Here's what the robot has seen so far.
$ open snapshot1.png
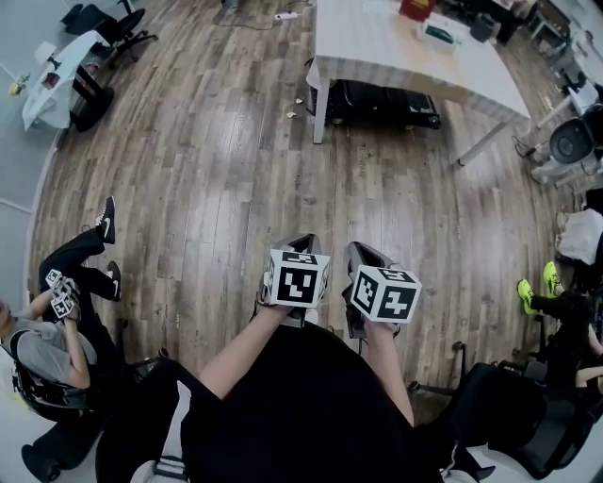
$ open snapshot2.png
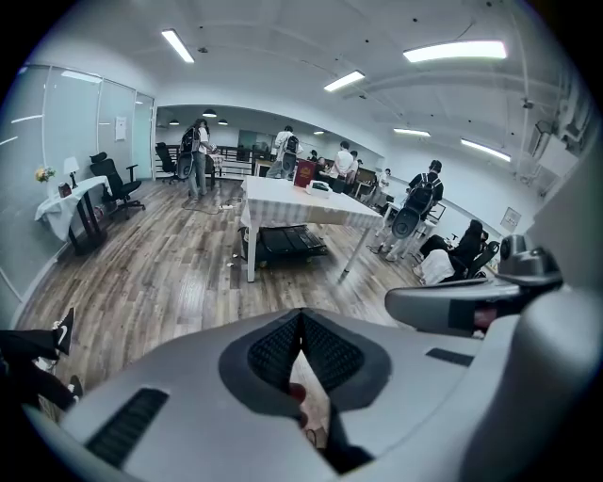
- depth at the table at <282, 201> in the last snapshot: 0.86 meters.
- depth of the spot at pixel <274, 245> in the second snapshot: 1.39 meters.
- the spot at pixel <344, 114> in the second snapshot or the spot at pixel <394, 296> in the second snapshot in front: The spot at pixel <394, 296> in the second snapshot.
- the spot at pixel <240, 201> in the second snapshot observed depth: 2.56 meters.
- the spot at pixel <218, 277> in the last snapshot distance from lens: 1.12 meters.
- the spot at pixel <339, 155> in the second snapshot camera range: 2.95 meters.
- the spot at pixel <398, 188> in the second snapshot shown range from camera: 4.69 meters.
